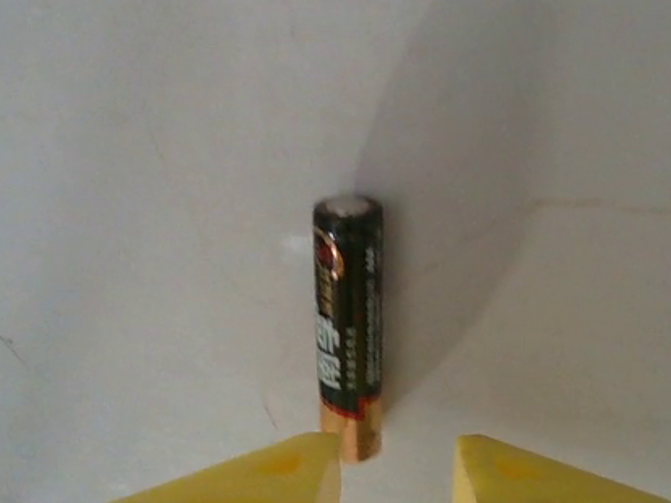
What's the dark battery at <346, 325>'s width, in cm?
1.0
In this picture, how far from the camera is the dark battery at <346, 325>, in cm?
9.6
